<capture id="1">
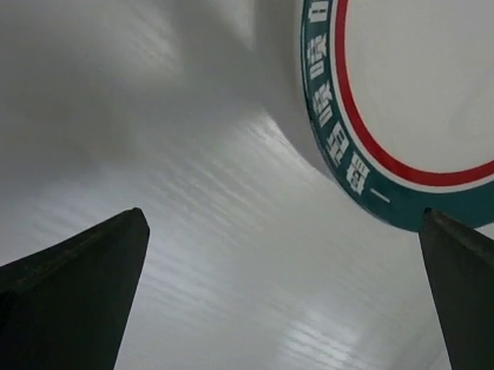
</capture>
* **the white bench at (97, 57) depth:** 14.8 cm
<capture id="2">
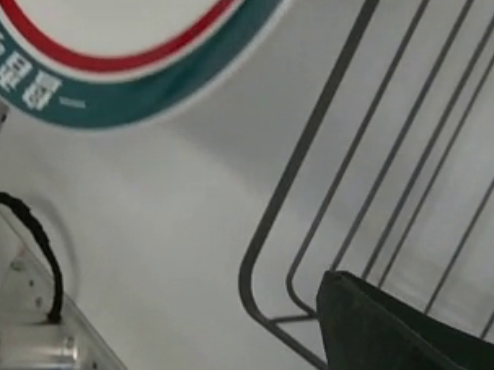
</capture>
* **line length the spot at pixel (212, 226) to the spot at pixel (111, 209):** 11.8 cm
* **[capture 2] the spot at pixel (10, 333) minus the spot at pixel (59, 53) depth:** 27.6 cm
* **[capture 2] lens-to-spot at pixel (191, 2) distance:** 19.3 cm
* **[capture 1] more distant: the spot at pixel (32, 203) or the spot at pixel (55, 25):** the spot at pixel (32, 203)
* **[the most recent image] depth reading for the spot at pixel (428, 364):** 9.6 cm
